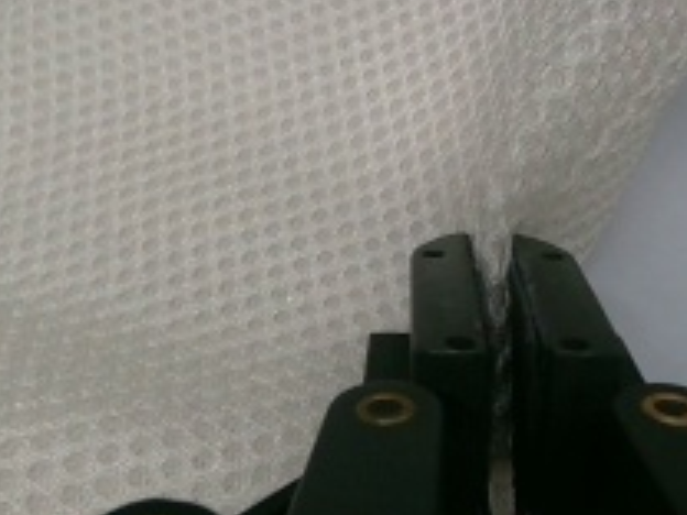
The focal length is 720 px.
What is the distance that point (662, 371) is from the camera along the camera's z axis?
0.480 feet

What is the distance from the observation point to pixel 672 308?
5.97 inches

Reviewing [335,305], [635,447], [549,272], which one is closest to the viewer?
[635,447]

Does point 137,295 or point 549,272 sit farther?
point 137,295

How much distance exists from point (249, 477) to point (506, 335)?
49 mm

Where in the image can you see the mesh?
(140, 123)

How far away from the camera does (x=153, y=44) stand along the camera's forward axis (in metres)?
0.182

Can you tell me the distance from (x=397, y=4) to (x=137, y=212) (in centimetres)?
7.6

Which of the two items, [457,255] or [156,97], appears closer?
[457,255]

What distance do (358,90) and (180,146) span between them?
0.142ft

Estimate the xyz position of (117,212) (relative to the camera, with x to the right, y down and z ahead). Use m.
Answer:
(-0.050, -0.010, 0.167)

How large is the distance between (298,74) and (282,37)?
11mm

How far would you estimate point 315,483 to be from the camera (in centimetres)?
6.3

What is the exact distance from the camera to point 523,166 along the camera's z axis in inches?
4.36

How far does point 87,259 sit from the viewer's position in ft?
0.530

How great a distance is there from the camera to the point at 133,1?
0.185 meters

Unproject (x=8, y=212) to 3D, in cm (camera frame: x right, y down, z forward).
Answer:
(-7.4, -1.0, 16.9)

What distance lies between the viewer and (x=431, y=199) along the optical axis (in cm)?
14.7
